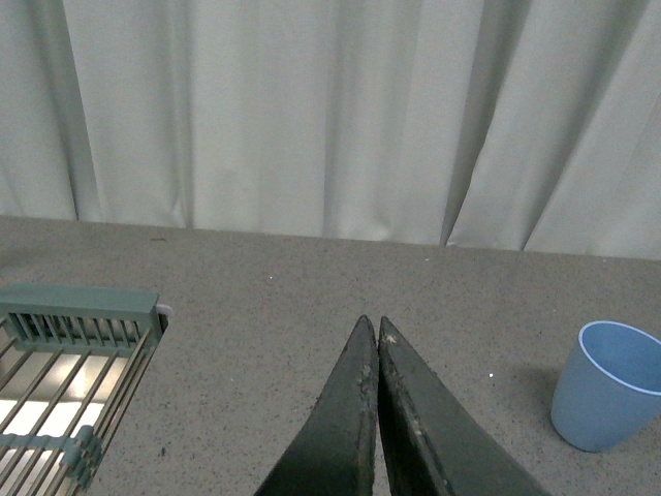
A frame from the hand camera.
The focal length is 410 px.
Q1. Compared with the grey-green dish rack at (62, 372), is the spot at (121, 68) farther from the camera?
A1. yes

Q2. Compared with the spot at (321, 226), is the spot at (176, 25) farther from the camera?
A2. no

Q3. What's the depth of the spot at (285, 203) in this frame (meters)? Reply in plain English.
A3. It's roughly 0.653 m from the lens.

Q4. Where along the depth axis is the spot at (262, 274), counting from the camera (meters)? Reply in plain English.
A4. Depth: 0.579 m.

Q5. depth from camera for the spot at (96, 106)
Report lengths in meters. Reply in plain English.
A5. 0.572 m from the camera.

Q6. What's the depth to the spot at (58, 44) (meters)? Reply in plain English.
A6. 0.556 m or so.

